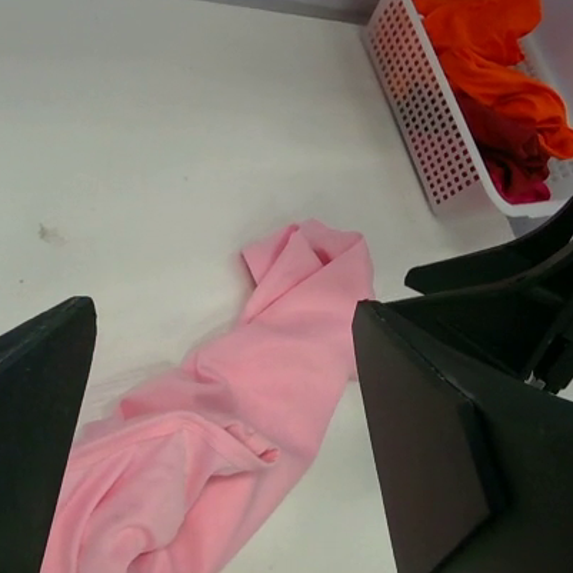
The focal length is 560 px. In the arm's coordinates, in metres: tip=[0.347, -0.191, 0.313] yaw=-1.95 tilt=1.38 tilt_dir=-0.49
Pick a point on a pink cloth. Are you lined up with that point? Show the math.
Pink cloth: at (172, 480)
Where the gripper would land, going straight down: (17, 441)
Offset right in the image: about 0.084 m
Offset up in the image: about -0.025 m
Image right, in the arm's axes = (cos(yaw), sin(yaw)) = (cos(-1.95), sin(-1.95)) = (-0.370, -0.929)
Image up, in the arm's axes = (-sin(yaw), cos(yaw)) = (0.929, -0.370)
Move = offset right * image right + offset up * image up = 0.084 * (-0.370, -0.929) + (-0.025) * (0.929, -0.370) = (-0.054, -0.069) m
New position = tip + move = (0.347, -0.191) + (-0.054, -0.069) = (0.293, -0.260) m
Distance to move = sqrt((-0.054)^2 + (-0.069)^2) = 0.088 m
Lined up (within 0.02 m)? 0.088 >= 0.02, so no
